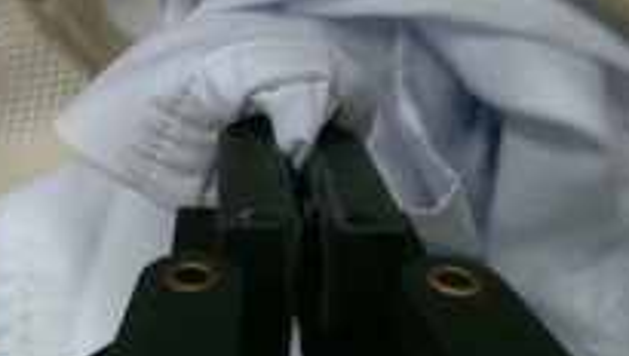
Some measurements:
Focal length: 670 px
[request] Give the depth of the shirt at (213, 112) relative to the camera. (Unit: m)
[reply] about 0.098 m
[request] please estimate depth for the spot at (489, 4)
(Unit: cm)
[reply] about 10.9 cm
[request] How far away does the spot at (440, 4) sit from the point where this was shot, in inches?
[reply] about 4.4 in
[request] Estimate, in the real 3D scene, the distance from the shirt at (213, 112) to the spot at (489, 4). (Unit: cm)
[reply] about 4.7 cm
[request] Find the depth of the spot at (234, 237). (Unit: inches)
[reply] about 2.9 in
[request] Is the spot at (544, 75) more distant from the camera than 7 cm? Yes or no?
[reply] yes
